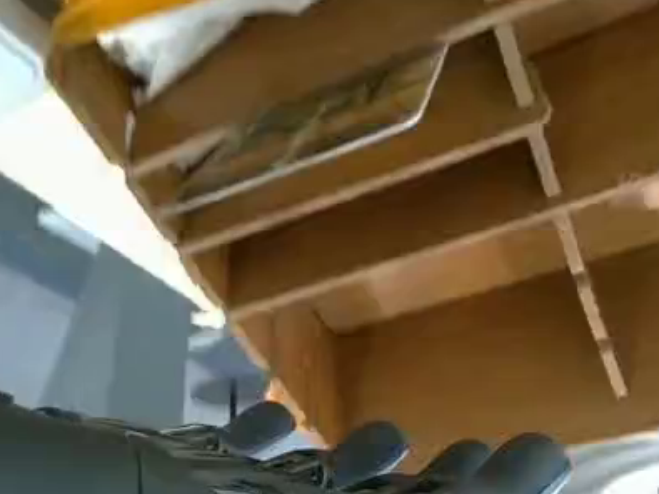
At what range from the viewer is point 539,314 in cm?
24.4

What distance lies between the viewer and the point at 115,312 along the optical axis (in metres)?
1.358

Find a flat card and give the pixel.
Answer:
[311,126]

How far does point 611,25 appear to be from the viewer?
19.7 centimetres

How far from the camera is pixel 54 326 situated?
2074 millimetres

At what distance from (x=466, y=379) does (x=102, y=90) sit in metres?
0.146

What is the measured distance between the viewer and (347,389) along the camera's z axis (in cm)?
26.2

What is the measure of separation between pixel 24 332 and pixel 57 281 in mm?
345

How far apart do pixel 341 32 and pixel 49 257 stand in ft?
5.708

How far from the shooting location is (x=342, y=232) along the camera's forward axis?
0.206 meters

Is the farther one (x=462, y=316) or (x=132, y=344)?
(x=132, y=344)

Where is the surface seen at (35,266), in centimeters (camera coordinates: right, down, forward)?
(-72.4, 5.0, 180.2)

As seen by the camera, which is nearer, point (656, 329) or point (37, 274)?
point (656, 329)

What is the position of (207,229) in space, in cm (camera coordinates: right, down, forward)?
(-3.3, -0.4, 19.6)

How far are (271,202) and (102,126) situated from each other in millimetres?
45

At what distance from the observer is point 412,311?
26.6cm

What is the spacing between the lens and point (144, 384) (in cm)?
135.3

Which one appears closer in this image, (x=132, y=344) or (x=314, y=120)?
(x=314, y=120)
